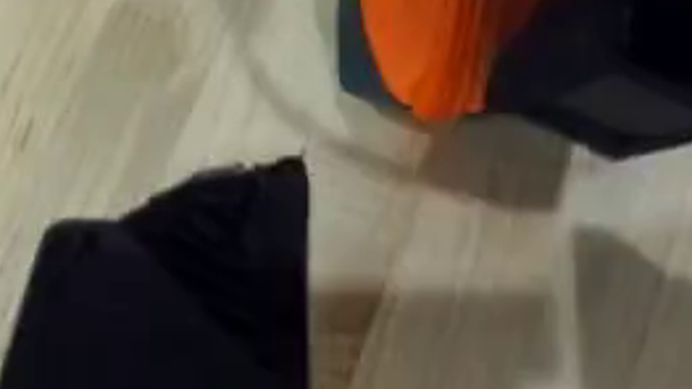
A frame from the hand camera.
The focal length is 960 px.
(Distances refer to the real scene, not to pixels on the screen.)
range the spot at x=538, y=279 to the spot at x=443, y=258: 1.4 inches
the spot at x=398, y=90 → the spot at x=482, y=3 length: 2.0 inches
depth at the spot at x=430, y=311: 13.7 inches
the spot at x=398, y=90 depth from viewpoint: 12.9 inches
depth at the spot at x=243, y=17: 14.5 inches
